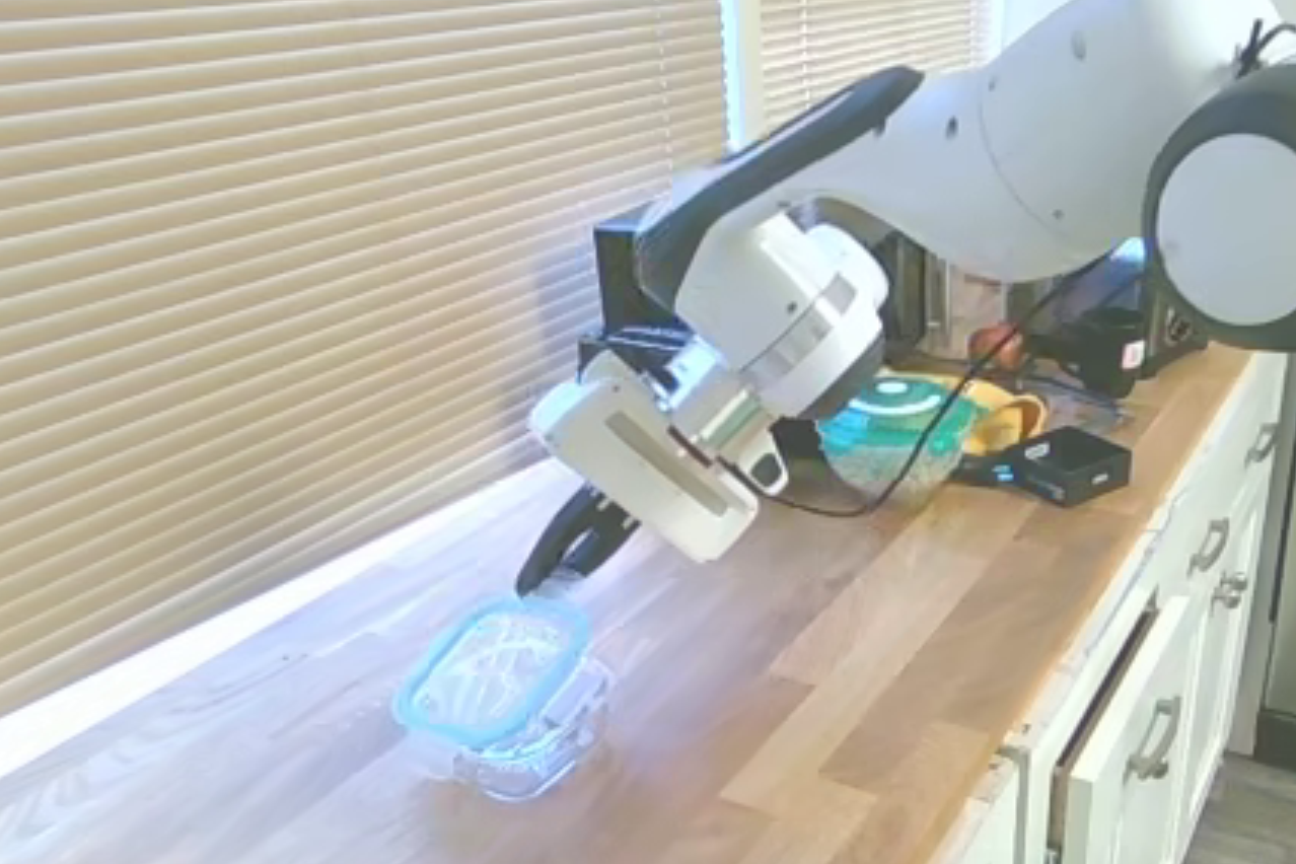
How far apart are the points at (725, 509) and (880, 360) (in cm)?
20.5
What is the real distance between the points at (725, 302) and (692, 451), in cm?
15.2
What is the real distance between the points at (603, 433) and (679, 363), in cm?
7.6
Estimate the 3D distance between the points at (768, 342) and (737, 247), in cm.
6.1
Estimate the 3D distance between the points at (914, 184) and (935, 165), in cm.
1.7
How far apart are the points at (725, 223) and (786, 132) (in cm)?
6.4
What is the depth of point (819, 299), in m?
0.757
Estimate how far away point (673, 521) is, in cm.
91.0
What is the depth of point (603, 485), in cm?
86.4
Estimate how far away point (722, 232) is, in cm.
71.5
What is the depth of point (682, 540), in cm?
92.4
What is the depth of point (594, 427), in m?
0.834
